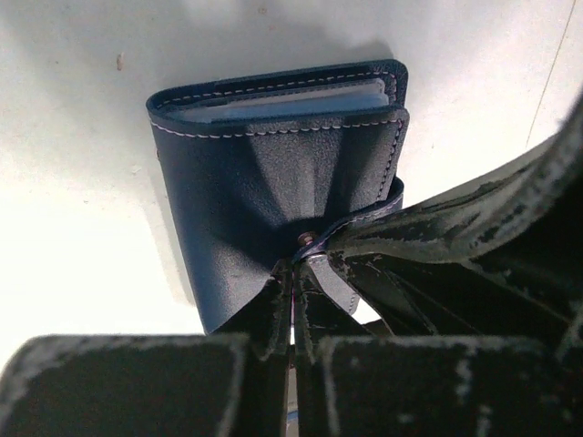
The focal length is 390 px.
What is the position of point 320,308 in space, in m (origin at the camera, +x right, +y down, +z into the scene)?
(0.007, 0.022, 0.095)

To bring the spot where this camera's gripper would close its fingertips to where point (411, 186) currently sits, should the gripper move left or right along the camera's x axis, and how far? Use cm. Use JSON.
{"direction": "right", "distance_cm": 4.6}

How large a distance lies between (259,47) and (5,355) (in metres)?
0.17

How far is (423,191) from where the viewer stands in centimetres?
15.7

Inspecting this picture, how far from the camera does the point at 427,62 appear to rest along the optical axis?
121mm

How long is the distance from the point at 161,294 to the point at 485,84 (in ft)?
0.48

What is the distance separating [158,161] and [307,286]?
0.201 feet

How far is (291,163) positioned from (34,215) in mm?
86

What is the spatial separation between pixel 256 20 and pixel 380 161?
0.06 metres

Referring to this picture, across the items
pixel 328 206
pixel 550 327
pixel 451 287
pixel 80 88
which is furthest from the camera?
pixel 328 206

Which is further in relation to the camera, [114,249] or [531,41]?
[114,249]

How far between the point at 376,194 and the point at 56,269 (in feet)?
0.39

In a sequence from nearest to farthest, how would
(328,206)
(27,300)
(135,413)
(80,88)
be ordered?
1. (135,413)
2. (80,88)
3. (328,206)
4. (27,300)

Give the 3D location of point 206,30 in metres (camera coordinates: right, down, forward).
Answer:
(-0.022, -0.049, 0.103)

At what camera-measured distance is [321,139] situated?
4.52 inches

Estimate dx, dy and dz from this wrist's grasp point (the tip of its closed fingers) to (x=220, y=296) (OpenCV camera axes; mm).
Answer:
(-28, 11, 2)

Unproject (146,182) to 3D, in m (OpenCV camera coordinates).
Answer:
(-0.047, -0.012, 0.129)

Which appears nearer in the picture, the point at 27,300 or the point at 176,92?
the point at 176,92

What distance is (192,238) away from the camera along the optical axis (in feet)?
0.44

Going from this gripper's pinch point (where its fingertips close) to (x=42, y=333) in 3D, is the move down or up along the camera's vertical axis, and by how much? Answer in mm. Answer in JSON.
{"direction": "down", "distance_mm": 29}

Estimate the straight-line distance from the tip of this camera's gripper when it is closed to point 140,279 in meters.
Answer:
0.06

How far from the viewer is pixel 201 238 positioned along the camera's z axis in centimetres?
13.4

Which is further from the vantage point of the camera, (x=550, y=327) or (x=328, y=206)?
(x=328, y=206)

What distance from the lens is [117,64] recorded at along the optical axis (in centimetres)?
10.4

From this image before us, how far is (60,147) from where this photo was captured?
0.12 metres

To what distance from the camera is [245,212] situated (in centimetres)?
12.8

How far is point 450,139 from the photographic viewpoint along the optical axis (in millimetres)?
143
